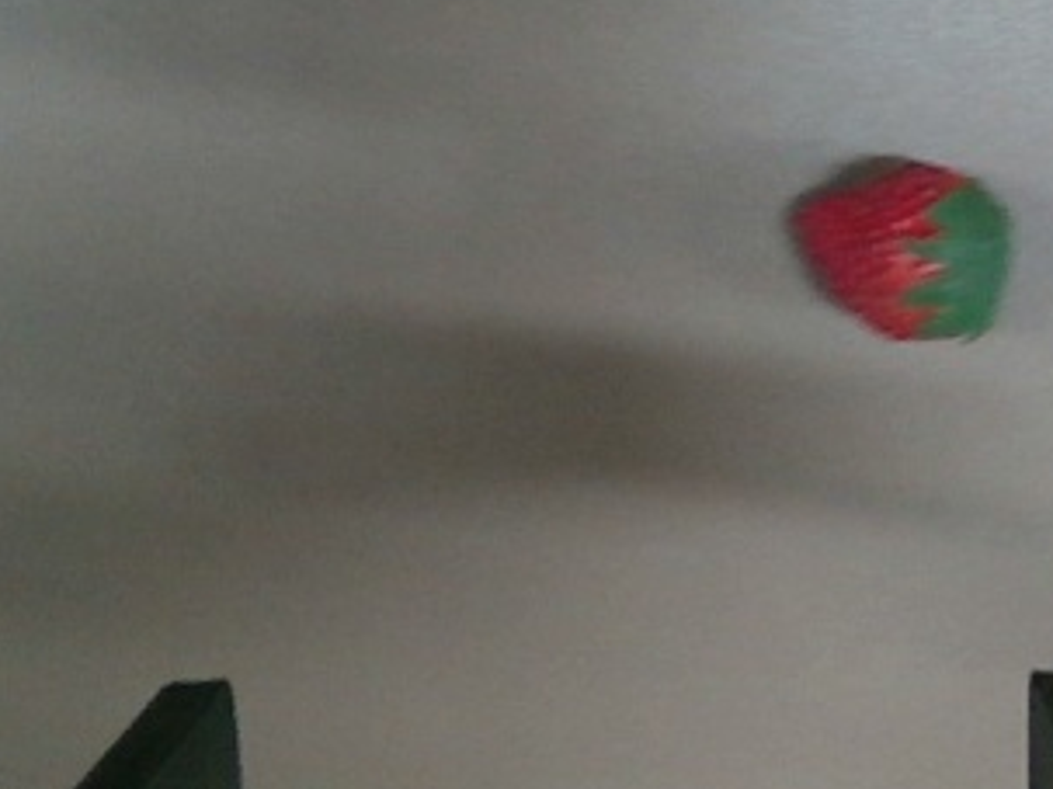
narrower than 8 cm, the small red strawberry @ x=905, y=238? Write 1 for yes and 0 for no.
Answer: 1
